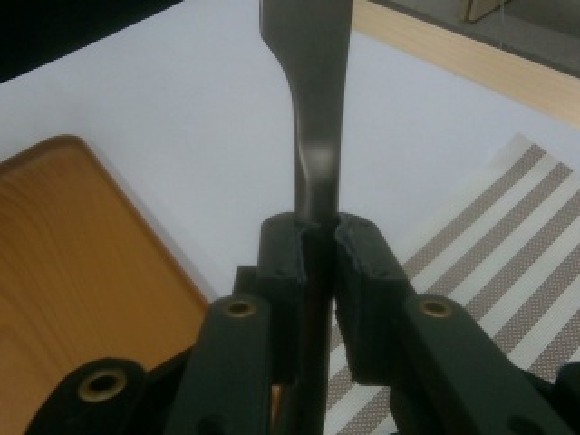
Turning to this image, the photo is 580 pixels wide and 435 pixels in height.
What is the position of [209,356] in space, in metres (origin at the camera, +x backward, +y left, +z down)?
(-0.057, 0.012, 0.020)

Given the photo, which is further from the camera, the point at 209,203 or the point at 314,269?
the point at 209,203

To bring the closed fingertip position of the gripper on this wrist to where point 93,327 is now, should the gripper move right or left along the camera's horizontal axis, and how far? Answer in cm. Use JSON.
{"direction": "left", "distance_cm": 13.8}

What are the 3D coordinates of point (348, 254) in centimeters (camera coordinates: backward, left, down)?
(-8.0, -1.2, 0.8)

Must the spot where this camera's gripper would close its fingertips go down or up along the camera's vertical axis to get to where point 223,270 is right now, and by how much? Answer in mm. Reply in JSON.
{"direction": "down", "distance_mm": 30}

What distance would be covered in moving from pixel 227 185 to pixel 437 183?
6.65 inches

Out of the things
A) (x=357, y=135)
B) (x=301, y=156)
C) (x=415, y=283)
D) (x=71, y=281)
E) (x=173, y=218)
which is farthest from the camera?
(x=357, y=135)

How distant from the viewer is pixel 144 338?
0.824 feet

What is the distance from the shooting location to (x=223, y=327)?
0.064 m

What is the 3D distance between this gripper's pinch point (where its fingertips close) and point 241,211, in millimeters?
206

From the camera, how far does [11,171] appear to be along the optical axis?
0.367 meters

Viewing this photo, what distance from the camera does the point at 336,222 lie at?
87mm

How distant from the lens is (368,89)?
0.389 m

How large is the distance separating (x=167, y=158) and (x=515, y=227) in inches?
11.34

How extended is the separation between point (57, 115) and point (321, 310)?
441 mm

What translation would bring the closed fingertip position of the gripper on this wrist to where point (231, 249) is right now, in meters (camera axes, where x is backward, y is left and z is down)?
(-0.180, 0.050, 0.015)

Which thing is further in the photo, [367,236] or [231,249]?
[231,249]

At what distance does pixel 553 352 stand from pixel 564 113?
9.02 inches

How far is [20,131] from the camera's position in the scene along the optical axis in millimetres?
409

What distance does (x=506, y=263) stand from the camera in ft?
0.846

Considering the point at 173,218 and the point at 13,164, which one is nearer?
the point at 173,218

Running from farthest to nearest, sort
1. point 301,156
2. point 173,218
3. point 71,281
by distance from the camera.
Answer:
1. point 173,218
2. point 71,281
3. point 301,156

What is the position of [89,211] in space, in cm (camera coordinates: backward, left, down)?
(-32.5, 16.9, -0.5)

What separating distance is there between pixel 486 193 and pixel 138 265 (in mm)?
264

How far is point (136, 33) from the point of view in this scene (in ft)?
1.678

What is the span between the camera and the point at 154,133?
15.13 inches

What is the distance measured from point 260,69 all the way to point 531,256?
319 mm
